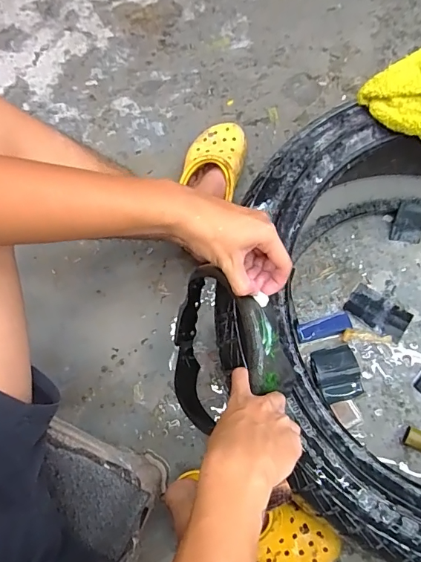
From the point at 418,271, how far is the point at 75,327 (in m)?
0.646

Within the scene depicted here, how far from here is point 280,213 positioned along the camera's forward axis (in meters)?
0.550

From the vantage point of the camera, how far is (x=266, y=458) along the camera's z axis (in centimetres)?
30.7

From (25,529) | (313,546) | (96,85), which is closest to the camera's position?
(25,529)

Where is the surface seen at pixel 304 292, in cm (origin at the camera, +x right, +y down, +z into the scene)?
(17.5, 2.3, 77.6)

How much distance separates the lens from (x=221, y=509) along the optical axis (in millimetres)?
271

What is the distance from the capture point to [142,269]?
80.5 cm

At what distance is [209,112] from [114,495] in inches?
30.39

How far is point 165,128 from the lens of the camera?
93.9 cm

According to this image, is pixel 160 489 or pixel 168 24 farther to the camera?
pixel 168 24

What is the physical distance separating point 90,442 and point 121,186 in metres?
0.319

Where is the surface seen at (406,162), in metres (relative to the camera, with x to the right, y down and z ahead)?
(0.371, -0.219, 0.808)

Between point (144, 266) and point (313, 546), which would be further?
point (144, 266)

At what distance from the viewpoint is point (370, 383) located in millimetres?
699

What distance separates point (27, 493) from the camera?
0.372m

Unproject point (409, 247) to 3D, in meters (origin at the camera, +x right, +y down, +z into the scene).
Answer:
(0.385, -0.062, 0.803)

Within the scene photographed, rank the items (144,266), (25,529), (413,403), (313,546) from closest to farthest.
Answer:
1. (25,529)
2. (313,546)
3. (413,403)
4. (144,266)

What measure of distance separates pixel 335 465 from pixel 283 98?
79.1 centimetres

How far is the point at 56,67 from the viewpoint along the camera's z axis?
1018 mm

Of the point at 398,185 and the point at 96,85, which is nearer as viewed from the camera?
the point at 398,185

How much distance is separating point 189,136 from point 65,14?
0.430m

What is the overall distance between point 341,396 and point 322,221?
0.325 meters

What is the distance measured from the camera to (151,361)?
2.413ft
